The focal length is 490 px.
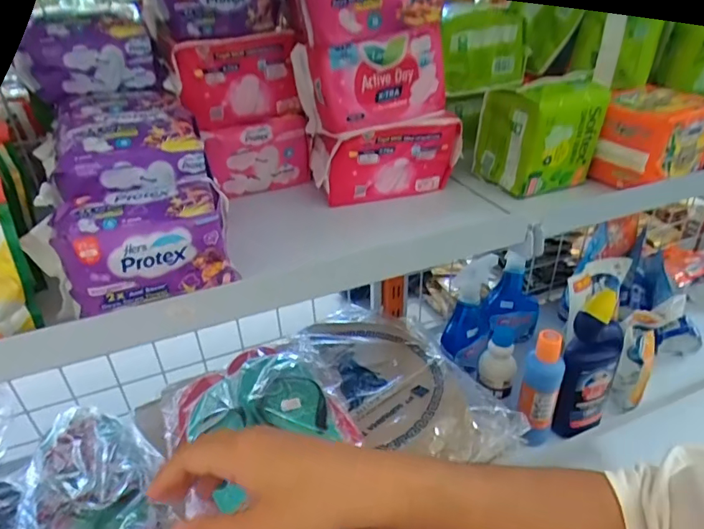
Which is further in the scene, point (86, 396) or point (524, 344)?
point (524, 344)

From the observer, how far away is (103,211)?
32.6cm

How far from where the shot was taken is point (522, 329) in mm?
890

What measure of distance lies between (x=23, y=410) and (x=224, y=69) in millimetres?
563

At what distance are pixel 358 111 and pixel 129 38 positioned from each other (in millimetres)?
223

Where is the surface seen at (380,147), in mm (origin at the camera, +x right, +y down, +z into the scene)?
(29, -119, 499)

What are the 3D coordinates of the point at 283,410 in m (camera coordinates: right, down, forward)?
(-0.076, 0.161, 0.543)

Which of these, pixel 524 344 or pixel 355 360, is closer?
pixel 355 360

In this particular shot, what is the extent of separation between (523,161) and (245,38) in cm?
30.5

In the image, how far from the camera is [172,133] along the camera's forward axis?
0.37 metres

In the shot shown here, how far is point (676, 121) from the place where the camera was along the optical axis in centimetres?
48.6

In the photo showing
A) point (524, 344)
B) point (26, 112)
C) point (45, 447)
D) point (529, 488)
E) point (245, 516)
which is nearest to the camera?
point (245, 516)

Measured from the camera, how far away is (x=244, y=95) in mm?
509

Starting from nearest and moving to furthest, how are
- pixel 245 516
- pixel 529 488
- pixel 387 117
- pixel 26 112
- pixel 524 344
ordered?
pixel 245 516
pixel 529 488
pixel 387 117
pixel 26 112
pixel 524 344

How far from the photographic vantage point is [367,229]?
20.48 inches

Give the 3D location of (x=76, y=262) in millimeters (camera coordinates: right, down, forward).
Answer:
(-176, -1, 312)

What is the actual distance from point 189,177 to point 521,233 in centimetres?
29.7

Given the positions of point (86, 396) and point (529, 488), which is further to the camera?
point (86, 396)

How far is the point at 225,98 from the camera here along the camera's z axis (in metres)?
0.50

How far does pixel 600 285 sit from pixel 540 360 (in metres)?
0.23

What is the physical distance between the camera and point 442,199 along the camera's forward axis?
1.761 feet

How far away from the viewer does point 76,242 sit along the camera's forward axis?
1.016ft

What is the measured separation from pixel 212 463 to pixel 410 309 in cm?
58.0
